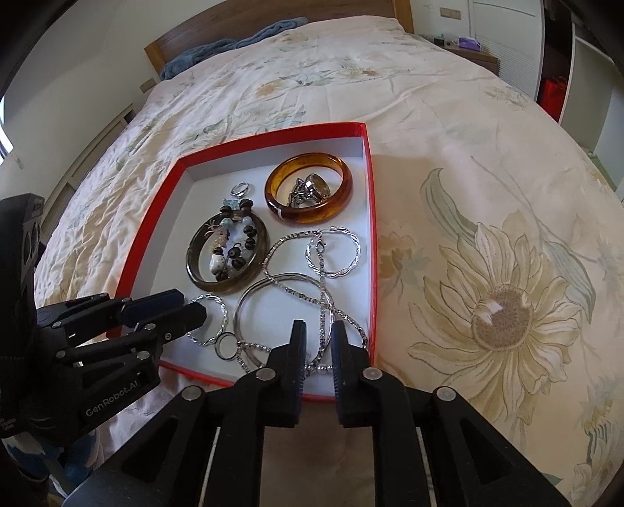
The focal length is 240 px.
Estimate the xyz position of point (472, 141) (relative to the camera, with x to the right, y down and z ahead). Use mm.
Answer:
(154, -124, 181)

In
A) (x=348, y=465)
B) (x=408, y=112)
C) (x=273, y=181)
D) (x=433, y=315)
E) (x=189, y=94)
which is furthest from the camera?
(x=189, y=94)

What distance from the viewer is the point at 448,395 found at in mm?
63

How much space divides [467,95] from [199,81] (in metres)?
1.046

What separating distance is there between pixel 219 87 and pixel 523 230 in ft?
2.544

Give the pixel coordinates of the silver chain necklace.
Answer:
(323, 307)

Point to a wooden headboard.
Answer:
(272, 15)

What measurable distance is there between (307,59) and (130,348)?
0.762m

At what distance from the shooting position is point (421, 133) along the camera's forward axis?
0.662ft

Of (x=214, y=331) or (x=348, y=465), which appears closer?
(x=348, y=465)

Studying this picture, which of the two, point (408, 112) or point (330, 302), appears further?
point (408, 112)

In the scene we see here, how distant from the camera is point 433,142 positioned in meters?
0.193

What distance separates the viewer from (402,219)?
0.556ft

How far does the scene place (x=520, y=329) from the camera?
0.107 m

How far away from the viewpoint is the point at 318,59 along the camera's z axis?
0.477 meters

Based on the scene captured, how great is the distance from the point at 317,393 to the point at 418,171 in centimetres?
18.8

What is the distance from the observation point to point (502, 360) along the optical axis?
0.342 feet

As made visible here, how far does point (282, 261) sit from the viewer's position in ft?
0.569

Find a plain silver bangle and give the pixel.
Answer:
[249,296]

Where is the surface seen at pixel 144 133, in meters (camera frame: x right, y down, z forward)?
(-0.548, -0.417, 0.522)

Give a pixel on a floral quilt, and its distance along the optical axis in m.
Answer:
(487, 233), 0.143 m

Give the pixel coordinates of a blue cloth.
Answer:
(233, 42)
